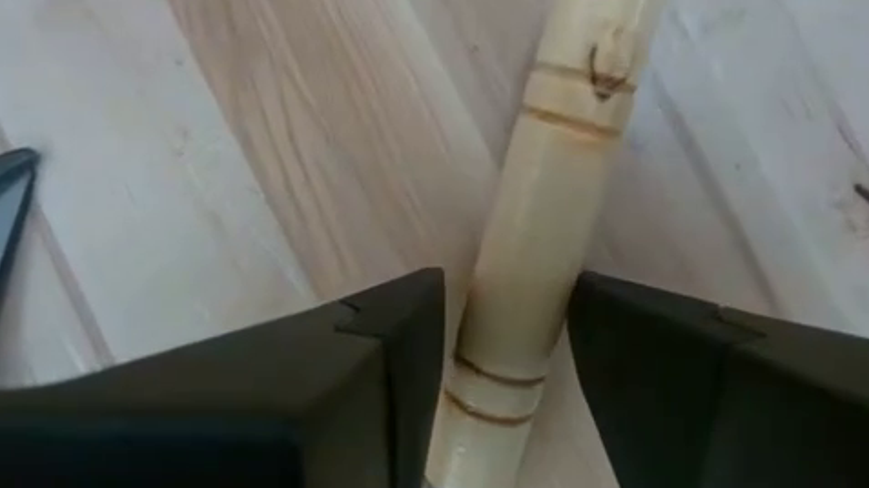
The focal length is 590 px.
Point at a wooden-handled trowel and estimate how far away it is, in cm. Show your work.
Pixel: (543, 210)
Edge pixels: (487, 220), (588, 251)
Apparent size = sqrt((588 - 487)^2 + (251 - 220)^2) = 106 px
Physical size: about 1.7 cm
Distance = focal length * physical size / apparent size = 590 * 1.7 / 106 = 9.5 cm
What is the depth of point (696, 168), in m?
0.110
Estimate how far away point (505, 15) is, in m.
0.113
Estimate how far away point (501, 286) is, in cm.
9.7
